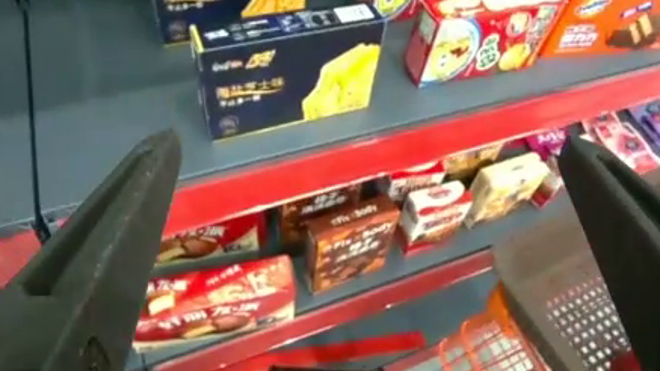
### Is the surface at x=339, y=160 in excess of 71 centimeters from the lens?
no

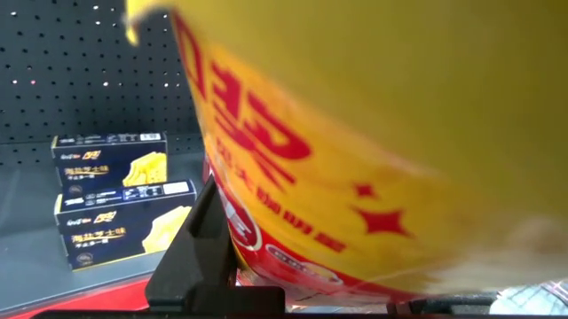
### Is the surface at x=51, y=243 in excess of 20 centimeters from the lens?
yes

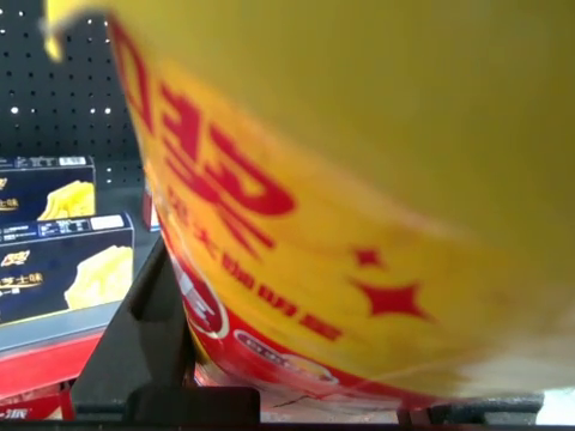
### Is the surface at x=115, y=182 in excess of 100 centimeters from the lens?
no

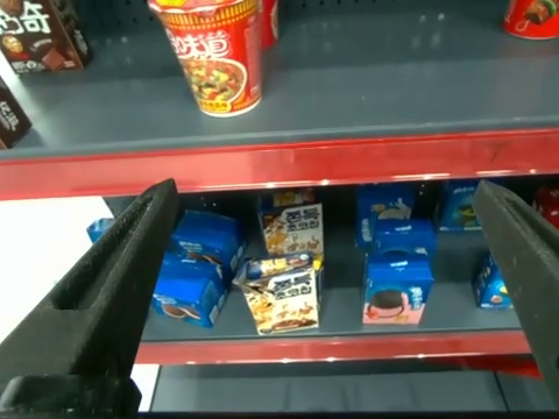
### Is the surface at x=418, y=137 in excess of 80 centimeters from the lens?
no

